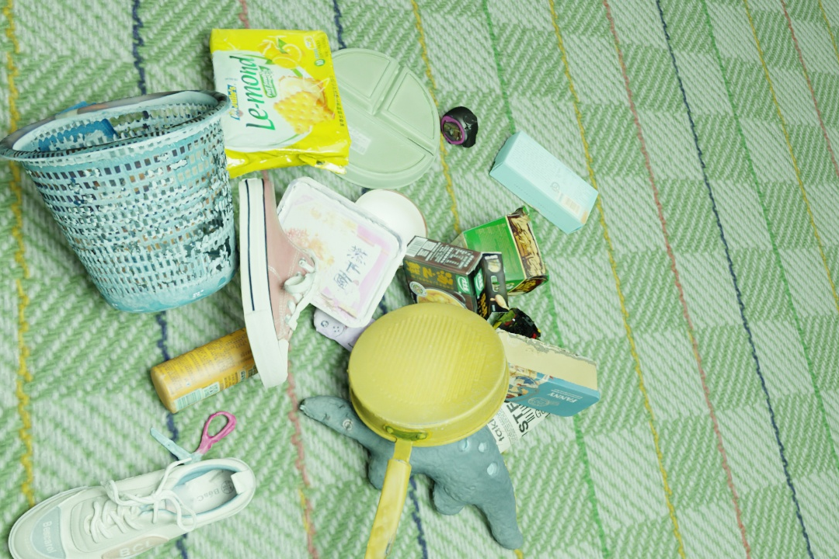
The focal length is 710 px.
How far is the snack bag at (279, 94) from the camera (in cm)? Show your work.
Endpoints: (279, 29), (279, 168)
Physical size ≈ 18.0 cm
Size in the image = 168 − 29 = 139 px
Depth = focal length × physical size ÷ size in the image = 710 × 18.0 ÷ 139 = 91.9 cm
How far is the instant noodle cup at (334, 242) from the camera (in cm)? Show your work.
Endpoints: (277, 211), (392, 278)
Physical size ≈ 17.0 cm
Size in the image = √((392 − 277)² + (278 − 211)²) = 133 px
Depth = focal length × physical size ÷ size in the image = 710 × 17.0 ÷ 133 = 90.8 cm
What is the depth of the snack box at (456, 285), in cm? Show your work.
Endpoints: (403, 268), (506, 289)
Physical size ≈ 13.9 cm
Size in the image = √((506 − 403)² + (289 − 268)²) = 105 px
Depth = focal length × physical size ÷ size in the image = 710 × 13.9 ÷ 105 = 94.0 cm
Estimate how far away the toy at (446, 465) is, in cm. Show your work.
Endpoints: (300, 403), (516, 502)
Physical size ≈ 30.3 cm
Size in the image = √((516 − 300)² + (502 − 403)²) = 238 px
Depth = focal length × physical size ÷ size in the image = 710 × 30.3 ÷ 238 = 90.4 cm
